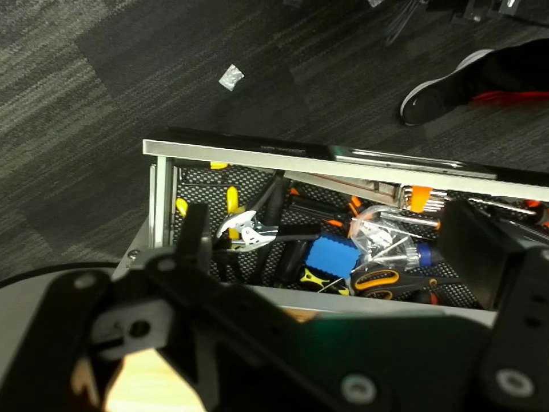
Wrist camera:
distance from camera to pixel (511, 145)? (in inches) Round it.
It's about 53 inches away.
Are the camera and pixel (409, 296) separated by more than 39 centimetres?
Yep
